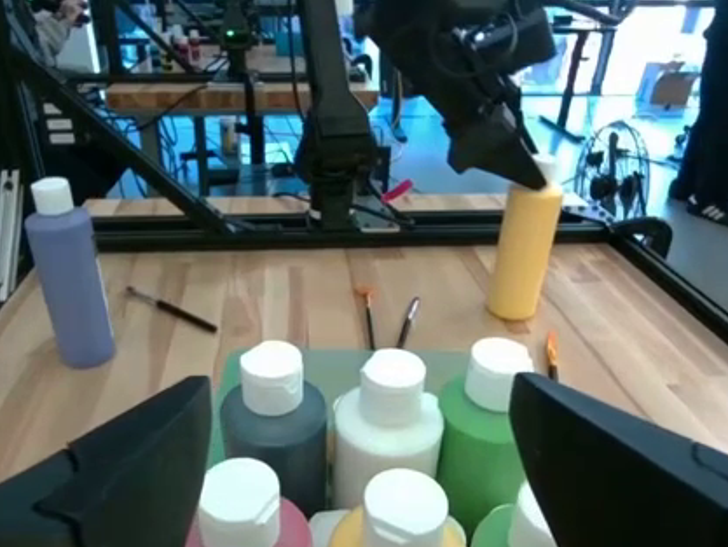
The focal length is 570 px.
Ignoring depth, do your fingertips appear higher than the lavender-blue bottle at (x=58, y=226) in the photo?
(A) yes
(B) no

B

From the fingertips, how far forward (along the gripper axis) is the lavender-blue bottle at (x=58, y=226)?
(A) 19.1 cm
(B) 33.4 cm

B

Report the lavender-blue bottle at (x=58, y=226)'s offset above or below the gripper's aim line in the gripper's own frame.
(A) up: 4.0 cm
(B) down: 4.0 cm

B

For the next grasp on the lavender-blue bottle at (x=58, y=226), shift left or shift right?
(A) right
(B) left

B

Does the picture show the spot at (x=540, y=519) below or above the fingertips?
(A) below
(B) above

A

